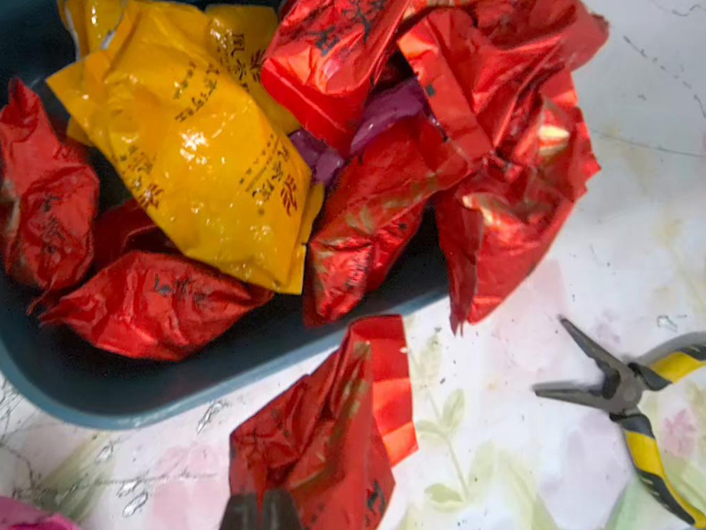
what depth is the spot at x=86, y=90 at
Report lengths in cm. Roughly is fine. 15 centimetres
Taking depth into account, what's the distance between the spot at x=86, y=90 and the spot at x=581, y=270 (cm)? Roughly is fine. 30 centimetres
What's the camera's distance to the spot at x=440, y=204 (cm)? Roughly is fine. 19 centimetres
